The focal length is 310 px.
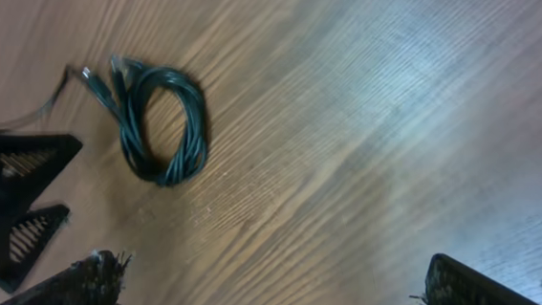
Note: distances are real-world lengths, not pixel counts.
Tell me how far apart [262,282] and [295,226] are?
0.068 meters

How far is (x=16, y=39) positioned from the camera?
1.425 feet

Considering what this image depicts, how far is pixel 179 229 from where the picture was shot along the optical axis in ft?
1.067

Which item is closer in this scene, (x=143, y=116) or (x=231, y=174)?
(x=231, y=174)

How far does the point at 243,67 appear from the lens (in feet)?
0.876

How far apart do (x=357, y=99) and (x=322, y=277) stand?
146 mm

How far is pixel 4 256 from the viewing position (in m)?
0.194

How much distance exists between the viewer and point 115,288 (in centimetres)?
9.4

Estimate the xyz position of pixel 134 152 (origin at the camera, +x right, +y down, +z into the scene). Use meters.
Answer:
(-0.142, 0.000, 0.325)

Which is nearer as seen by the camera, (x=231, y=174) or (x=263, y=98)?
(x=263, y=98)

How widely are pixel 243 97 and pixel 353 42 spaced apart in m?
0.101

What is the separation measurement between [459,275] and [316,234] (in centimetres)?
17.8

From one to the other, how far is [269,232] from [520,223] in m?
0.180

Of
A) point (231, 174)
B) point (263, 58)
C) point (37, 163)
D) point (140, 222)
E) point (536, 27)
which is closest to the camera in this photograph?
point (536, 27)

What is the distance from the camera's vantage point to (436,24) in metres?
0.196

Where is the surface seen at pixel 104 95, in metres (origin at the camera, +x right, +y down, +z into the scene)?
(-0.185, -0.064, 0.347)

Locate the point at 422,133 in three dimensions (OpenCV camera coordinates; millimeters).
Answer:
(103, -13, 207)

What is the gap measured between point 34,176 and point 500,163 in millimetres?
292

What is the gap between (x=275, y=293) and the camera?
277 millimetres

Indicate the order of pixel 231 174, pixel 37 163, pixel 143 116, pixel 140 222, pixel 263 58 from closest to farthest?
pixel 37 163 → pixel 263 58 → pixel 231 174 → pixel 143 116 → pixel 140 222

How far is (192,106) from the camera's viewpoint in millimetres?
289

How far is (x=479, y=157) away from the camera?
0.192 m
